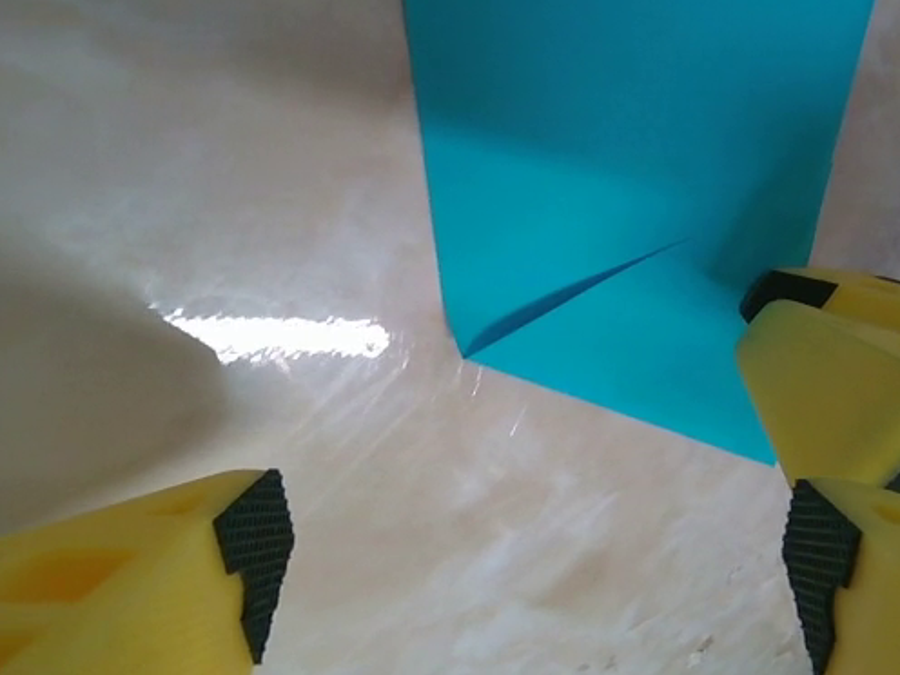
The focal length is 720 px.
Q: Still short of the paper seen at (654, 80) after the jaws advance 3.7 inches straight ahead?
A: no
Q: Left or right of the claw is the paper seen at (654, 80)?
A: right
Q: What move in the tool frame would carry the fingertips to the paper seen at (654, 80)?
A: right 0.8 inches, up 1.7 inches, forward 2.1 inches
